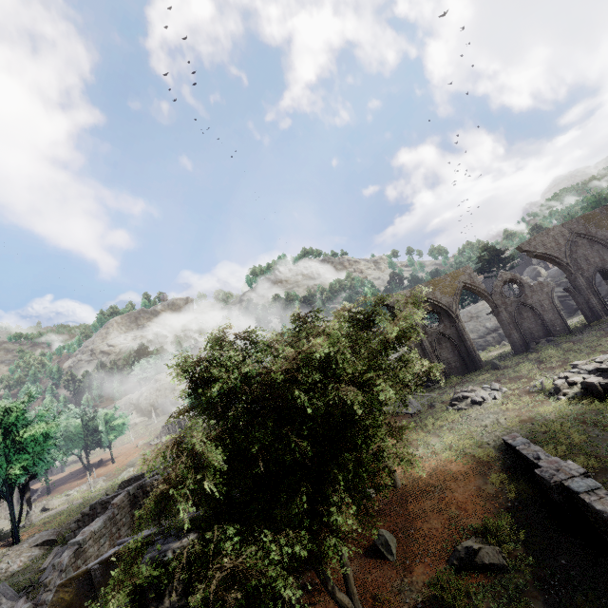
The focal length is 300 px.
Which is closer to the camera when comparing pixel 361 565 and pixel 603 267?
pixel 361 565

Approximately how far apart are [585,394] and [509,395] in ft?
13.4

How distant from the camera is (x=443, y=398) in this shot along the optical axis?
24531mm

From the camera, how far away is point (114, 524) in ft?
60.3

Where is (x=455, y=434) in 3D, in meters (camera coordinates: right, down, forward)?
(9.31, 8.02, 18.67)

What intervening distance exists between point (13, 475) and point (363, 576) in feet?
93.0

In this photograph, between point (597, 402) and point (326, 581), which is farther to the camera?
point (597, 402)

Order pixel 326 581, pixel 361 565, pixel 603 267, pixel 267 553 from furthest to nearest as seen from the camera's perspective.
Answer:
1. pixel 603 267
2. pixel 361 565
3. pixel 326 581
4. pixel 267 553

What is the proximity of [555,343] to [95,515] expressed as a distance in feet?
128

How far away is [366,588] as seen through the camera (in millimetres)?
10789

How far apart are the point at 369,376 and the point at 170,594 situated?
258 inches

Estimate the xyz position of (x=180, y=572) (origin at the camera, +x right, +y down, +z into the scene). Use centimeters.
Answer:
(-271, 592, 670)

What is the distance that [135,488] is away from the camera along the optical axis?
824 inches

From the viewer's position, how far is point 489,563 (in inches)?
386

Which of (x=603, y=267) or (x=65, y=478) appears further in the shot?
(x=65, y=478)

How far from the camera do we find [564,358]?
23.3 metres

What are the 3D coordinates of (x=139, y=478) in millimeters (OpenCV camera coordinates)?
(-16020, 16943, 29547)

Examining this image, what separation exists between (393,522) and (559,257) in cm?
3019

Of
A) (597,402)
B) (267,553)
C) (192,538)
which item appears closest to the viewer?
(267,553)

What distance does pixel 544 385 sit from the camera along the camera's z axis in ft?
65.2

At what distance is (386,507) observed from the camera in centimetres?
1447

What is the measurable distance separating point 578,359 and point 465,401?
28.6 feet

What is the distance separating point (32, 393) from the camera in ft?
84.3
